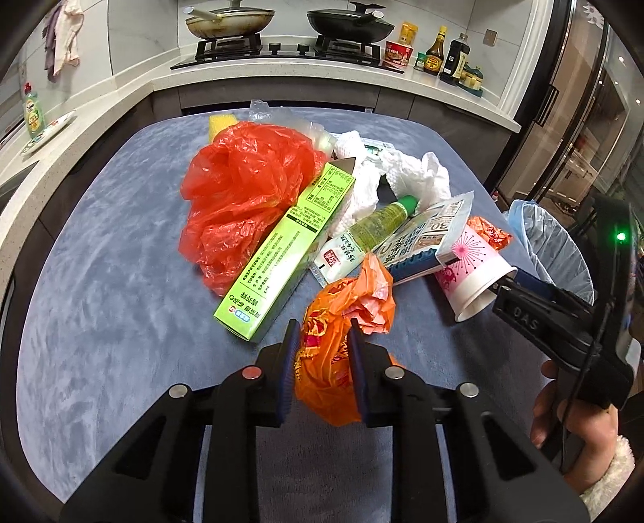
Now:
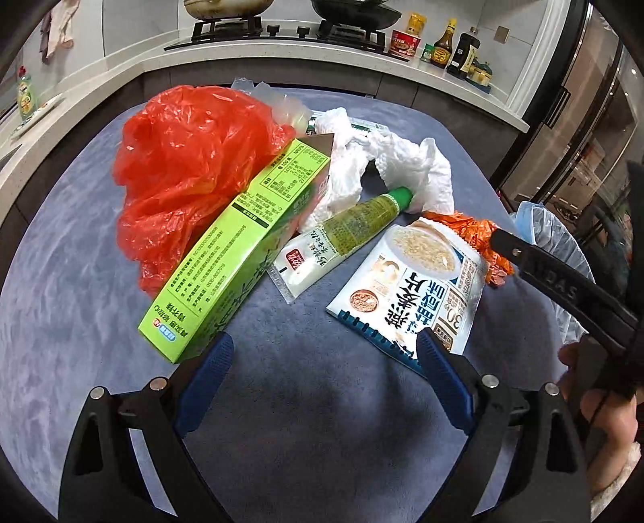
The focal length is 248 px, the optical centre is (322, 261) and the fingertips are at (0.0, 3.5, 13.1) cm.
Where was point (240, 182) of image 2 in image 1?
[292, 198]
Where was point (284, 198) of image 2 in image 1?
[325, 210]
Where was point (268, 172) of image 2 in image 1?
[310, 190]
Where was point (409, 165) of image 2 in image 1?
[414, 177]
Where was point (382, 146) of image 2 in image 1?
[392, 163]
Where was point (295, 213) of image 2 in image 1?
[331, 221]
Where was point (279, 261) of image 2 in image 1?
[319, 260]
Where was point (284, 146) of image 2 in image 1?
[321, 169]
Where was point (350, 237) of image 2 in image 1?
[371, 239]
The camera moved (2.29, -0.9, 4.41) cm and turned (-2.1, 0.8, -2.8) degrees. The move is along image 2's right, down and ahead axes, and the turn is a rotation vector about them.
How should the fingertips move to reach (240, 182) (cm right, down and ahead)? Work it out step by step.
Same point in image 1: (292, 198)
Lens distortion: too large to triangulate
Depth by eye: about 12.2 cm
Right of the camera: about -4.4 cm
Down from the camera: about -4.2 cm
From the fingertips = (right, down, depth) - fingertips = (-4.4, -4.2, 12.2) - (0.0, 3.5, 13.1) = (-4.4, -7.7, -0.9) cm
Would the fingertips close on that exact spot? no
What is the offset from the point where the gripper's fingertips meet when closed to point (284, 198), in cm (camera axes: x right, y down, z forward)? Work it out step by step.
Same point in image 1: (325, 210)
Lens distortion: small
Corrected for the turn = (325, 210) rotated by (2.1, -0.8, 2.8) degrees = (324, 201)
Disparity in x = 324 - 284 = 40 px
Pixels from centre = 324 - 322 = 2 px
Depth = (focal length * move right - pixels from centre * move ahead) / disparity = (248 * 2.29 - 2 * 4.41) / 40 = (567.92 - 8.82) / 40 = 559.1 / 40 = 14.0 cm
Right of the camera: about -2.2 cm
Down from the camera: about -3.7 cm
From the fingertips = (right, down, depth) - fingertips = (-2.2, -3.7, 14.0) - (0.0, 3.5, 13.1) = (-2.2, -7.2, 0.9) cm
Would the fingertips close on that exact spot? no
